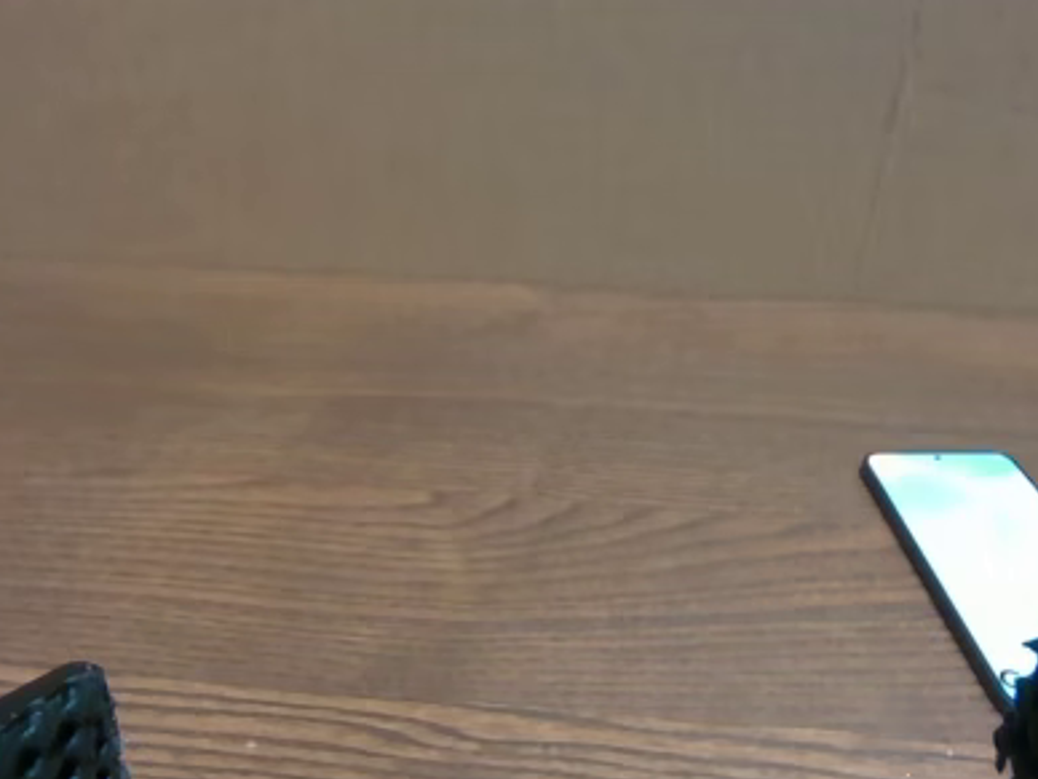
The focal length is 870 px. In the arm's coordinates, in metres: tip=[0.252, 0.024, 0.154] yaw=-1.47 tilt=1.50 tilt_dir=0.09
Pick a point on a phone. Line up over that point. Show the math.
Phone: pixel (1023, 587)
Spot straight below the gripper: below the picture
Gap right in the picture ≈ 0.200 m
Gap up in the picture ≈ 0.194 m
Picture right, in the arm's axes = (cos(yaw), sin(yaw)) = (cos(-1.47), sin(-1.47)) = (0.101, -0.995)
Picture up, in the arm's axes = (-sin(yaw), cos(yaw)) = (0.995, 0.101)
Move = gap right × picture right + gap up × picture up = 0.200 × (0.101, -0.995) + 0.194 × (0.995, 0.101) = (0.213, -0.179) m
New position = tip + move = (0.252, 0.024) + (0.213, -0.179) = (0.465, -0.155) m
Distance to move = √(0.213² + (-0.179)²) = 0.278 m
Lined up already (within 0.02 m)? 0.278 ≥ 0.02, so no
